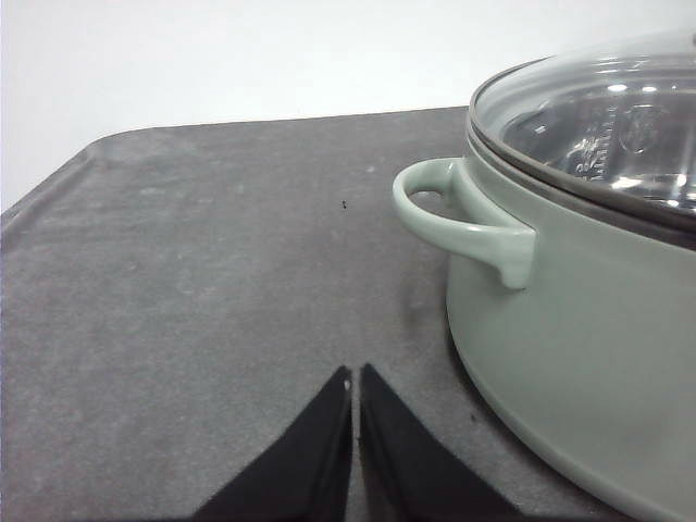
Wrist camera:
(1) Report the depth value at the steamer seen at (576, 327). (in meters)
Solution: 0.167 meters from the camera.
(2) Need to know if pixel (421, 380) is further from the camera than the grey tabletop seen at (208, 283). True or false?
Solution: False.
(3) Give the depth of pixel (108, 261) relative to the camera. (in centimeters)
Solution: About 41.8 centimeters.
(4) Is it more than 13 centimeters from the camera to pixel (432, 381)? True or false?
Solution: True.
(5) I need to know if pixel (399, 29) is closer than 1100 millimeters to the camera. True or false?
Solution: True.
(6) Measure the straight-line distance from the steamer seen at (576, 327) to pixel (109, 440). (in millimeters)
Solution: ~239 millimeters
